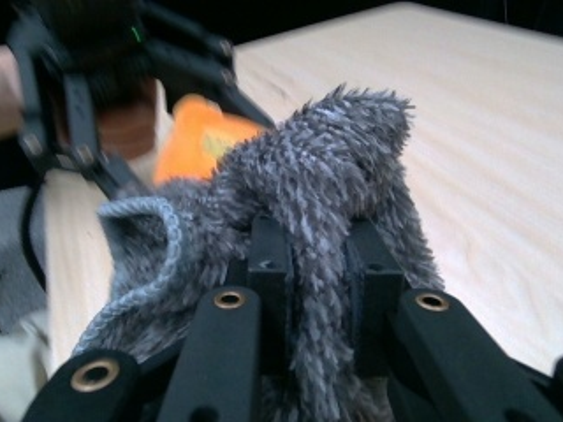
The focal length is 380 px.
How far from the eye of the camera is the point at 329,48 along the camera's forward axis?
535mm

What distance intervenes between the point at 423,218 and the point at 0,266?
1480 mm

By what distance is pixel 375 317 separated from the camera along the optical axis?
2.94 inches

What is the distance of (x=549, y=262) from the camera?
0.225 m

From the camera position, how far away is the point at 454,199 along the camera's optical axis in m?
0.275

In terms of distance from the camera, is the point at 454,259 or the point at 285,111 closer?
the point at 454,259

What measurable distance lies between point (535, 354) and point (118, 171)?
0.213m

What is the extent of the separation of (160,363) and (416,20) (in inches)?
25.92

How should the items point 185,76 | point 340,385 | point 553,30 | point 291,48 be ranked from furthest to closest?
point 553,30, point 291,48, point 185,76, point 340,385

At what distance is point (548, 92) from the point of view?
1.244 feet

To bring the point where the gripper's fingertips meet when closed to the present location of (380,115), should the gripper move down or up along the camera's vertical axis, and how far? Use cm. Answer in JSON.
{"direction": "up", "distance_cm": 3.0}

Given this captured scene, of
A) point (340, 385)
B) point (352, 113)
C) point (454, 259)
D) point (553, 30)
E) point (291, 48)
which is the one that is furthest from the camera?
point (553, 30)

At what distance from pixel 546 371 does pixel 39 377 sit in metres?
0.339

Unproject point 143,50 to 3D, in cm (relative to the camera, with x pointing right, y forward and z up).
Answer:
(-7.6, 20.6, 8.8)

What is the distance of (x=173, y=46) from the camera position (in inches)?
8.50

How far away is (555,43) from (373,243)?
0.540m

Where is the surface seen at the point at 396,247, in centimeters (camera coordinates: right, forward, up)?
(2.9, 9.8, -0.9)

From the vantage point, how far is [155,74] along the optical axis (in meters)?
0.213

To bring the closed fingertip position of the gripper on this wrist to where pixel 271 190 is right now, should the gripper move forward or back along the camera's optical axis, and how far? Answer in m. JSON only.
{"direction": "back", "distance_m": 0.023}

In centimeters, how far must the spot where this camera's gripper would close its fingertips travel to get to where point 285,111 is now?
31.2

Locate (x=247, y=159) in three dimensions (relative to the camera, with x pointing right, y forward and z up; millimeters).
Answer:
(-9, 95, 13)

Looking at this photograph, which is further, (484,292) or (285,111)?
(285,111)

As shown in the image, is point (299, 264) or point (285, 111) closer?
point (299, 264)

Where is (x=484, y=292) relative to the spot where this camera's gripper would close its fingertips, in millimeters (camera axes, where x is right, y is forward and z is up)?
(107, 102, -39)

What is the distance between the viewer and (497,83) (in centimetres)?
40.3

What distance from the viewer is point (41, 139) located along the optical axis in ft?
0.542

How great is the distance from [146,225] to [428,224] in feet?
0.686
